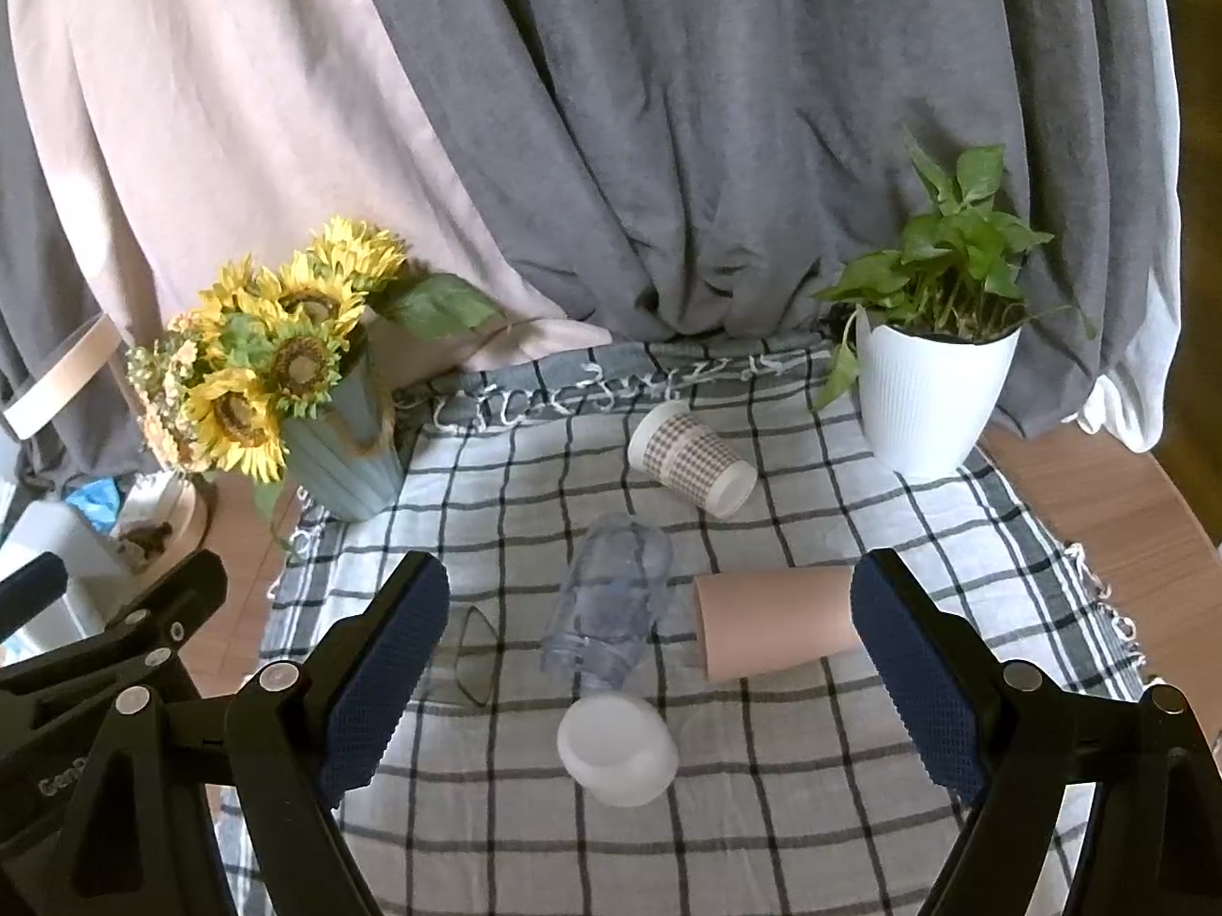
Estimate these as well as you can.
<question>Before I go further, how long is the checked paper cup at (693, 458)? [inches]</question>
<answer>About 4.2in, I think.</answer>
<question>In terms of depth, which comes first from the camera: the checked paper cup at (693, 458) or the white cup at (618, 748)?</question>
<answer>The white cup is nearer the lens.</answer>
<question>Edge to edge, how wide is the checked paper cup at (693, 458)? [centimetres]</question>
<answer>5.8cm</answer>
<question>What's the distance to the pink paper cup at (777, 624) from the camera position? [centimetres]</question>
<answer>Around 32.2cm.</answer>
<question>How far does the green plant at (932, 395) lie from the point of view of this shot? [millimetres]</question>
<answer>About 395mm from the camera.</answer>
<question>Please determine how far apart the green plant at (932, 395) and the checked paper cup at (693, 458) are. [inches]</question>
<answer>That's roughly 7.6in.</answer>
